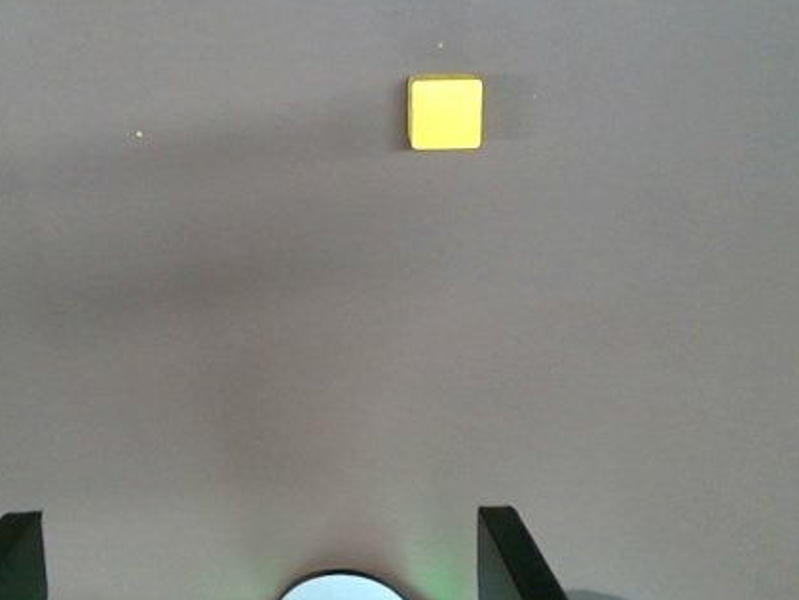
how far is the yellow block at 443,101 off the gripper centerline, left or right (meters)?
Roughly 0.108 meters to the right for the yellow block at 443,101.

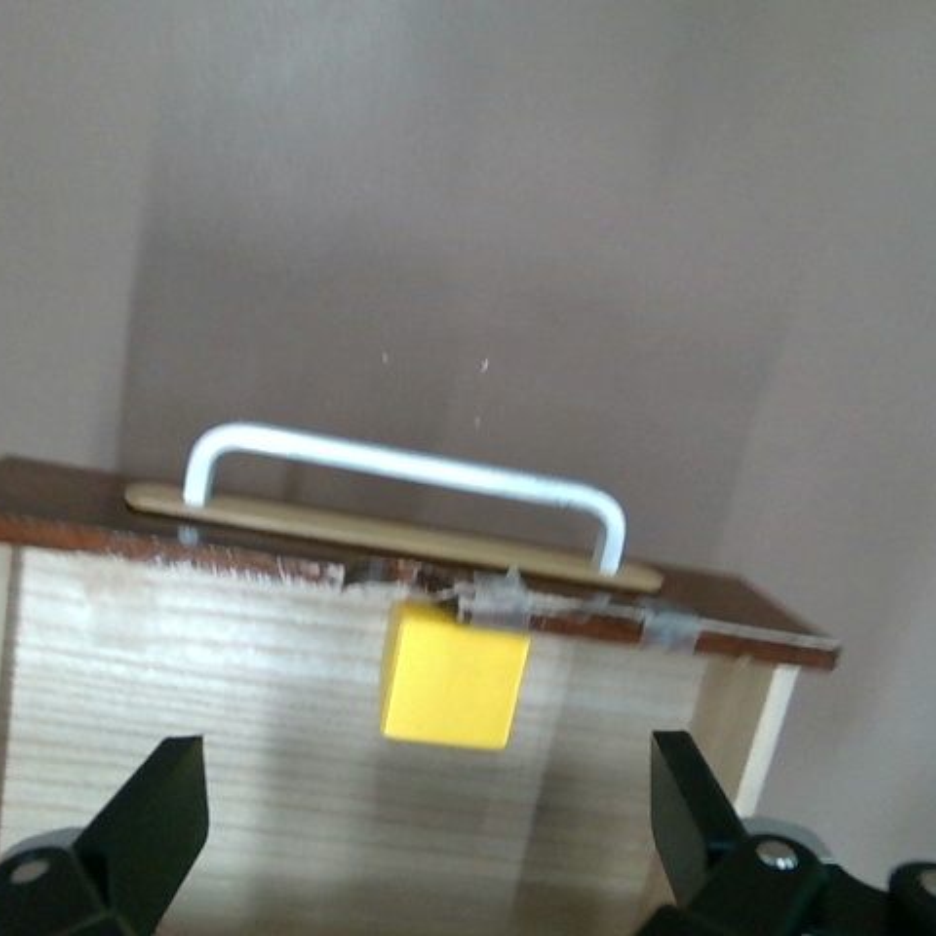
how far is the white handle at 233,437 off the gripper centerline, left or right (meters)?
Roughly 0.075 meters to the left for the white handle at 233,437.

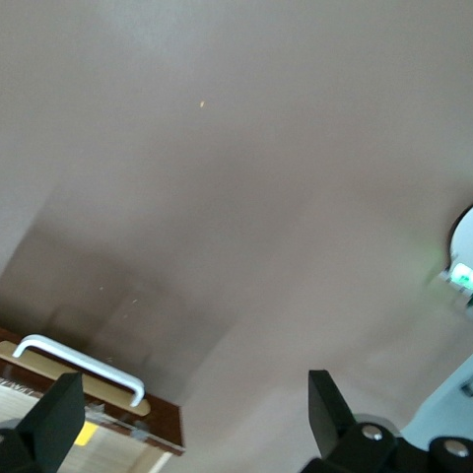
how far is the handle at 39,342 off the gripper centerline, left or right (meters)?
Roughly 0.199 meters to the left for the handle at 39,342.

